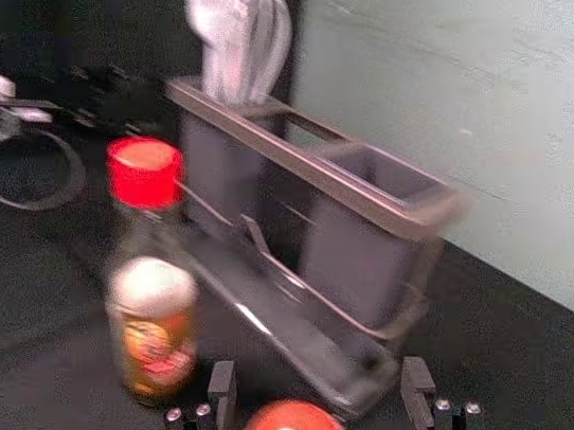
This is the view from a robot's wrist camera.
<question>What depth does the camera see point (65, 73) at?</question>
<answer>41.6 cm</answer>
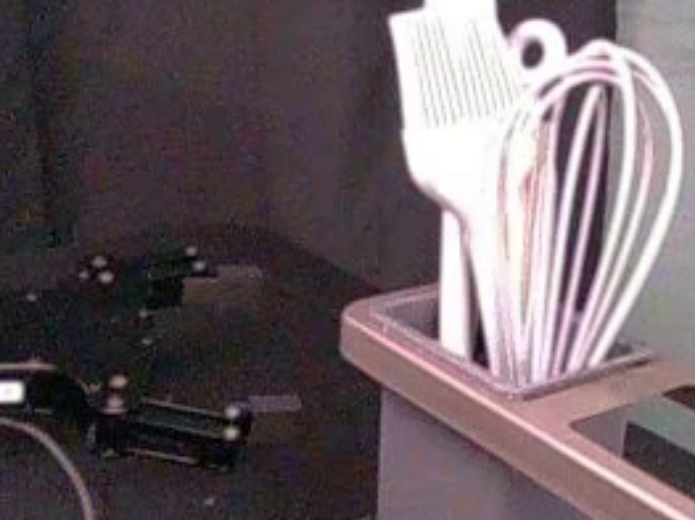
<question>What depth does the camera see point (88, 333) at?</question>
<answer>38.9 cm</answer>
